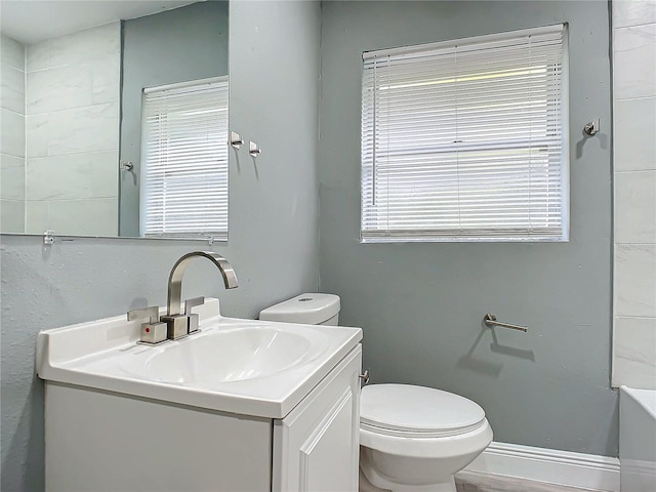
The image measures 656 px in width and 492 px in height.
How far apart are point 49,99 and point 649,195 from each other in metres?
2.03

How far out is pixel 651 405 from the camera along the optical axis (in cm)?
145

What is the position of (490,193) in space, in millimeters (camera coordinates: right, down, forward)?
(749, -243, 1807)

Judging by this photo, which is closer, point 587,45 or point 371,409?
point 371,409

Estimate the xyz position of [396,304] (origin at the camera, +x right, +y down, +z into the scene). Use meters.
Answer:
(0.33, 0.29, 1.90)

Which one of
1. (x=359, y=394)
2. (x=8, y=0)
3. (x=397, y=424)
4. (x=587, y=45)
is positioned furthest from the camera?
(x=587, y=45)

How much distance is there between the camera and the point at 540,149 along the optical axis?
1759mm

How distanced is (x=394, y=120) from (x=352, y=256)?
712 mm

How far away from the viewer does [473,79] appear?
1848 millimetres

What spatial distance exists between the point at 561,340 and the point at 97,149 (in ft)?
6.00

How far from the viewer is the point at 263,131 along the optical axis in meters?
1.47

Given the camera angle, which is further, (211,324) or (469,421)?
(469,421)

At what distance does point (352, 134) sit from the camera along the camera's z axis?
1.98 meters

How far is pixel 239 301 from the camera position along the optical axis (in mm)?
1313

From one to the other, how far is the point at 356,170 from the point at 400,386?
104 cm

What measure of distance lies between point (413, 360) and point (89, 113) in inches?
63.8

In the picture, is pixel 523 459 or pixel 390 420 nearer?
pixel 390 420

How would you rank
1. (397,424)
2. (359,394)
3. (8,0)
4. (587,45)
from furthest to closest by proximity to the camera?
1. (587,45)
2. (397,424)
3. (359,394)
4. (8,0)

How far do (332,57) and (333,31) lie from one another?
0.45ft

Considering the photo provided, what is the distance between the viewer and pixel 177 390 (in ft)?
1.91

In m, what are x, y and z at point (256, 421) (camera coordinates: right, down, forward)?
(-0.10, 0.25, 0.55)

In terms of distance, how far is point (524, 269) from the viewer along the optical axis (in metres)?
1.73

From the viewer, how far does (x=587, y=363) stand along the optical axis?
5.47 feet
